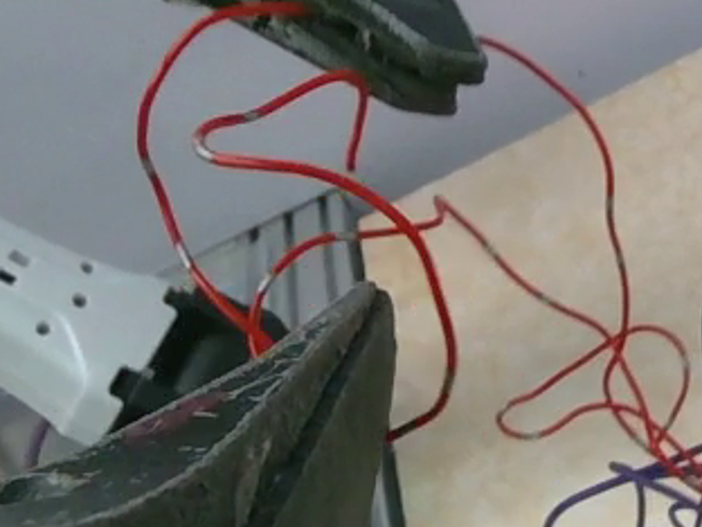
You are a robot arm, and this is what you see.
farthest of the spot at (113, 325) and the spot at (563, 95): the spot at (563, 95)
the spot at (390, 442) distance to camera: 570 millimeters
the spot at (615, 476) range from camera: 470 millimeters
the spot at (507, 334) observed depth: 579 millimeters
